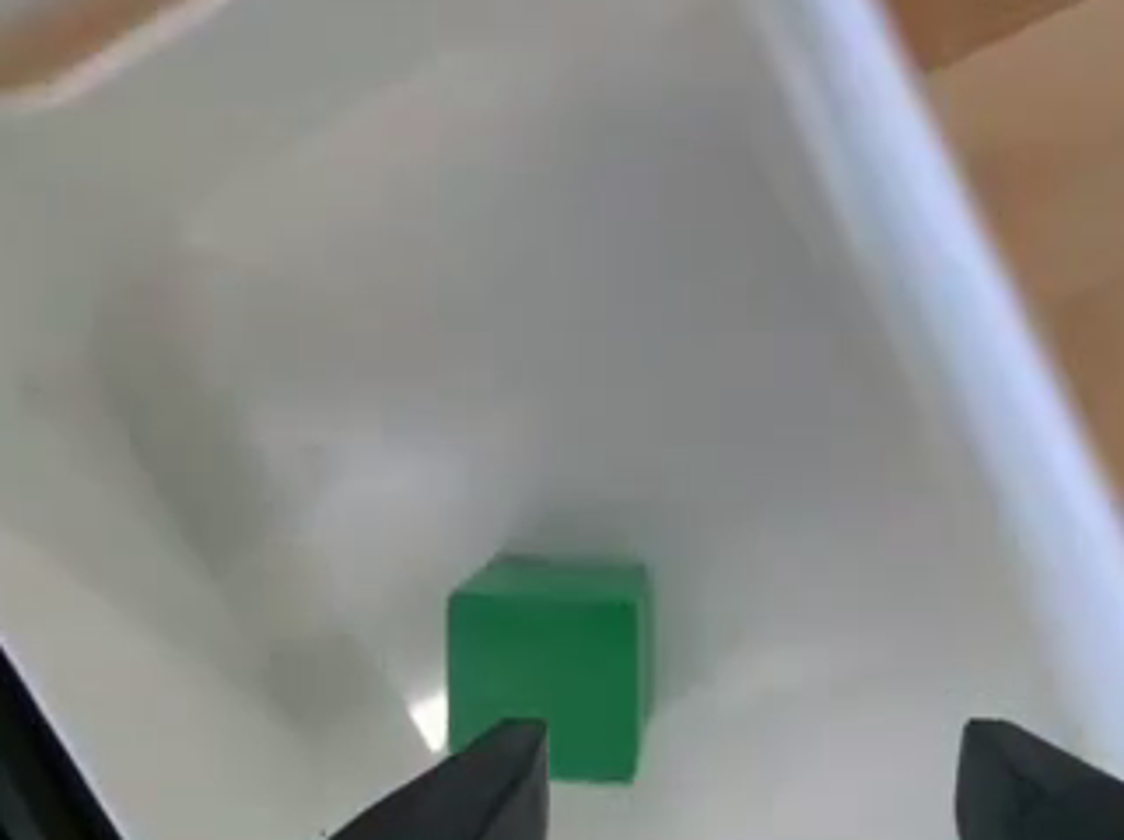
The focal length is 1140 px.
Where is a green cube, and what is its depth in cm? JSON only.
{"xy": [547, 621], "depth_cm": 17.8}
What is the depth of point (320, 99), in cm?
18.5
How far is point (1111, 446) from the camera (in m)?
0.200
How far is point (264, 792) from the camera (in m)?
0.190
